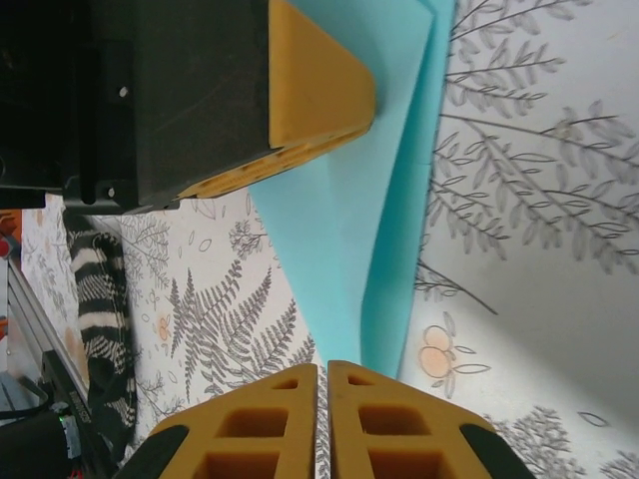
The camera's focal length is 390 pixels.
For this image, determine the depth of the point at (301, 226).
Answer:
About 15.5 centimetres.
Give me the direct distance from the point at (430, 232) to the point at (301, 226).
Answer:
About 5.5 centimetres.
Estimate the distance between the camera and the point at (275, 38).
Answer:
About 9.2 centimetres.
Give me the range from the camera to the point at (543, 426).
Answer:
About 10.1 centimetres.
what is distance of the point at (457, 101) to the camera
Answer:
About 11.0 centimetres.
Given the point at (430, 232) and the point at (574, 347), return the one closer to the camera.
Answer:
The point at (574, 347).
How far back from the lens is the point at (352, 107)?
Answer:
About 11.1 centimetres.
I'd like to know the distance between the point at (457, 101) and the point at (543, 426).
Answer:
About 9.0 centimetres.
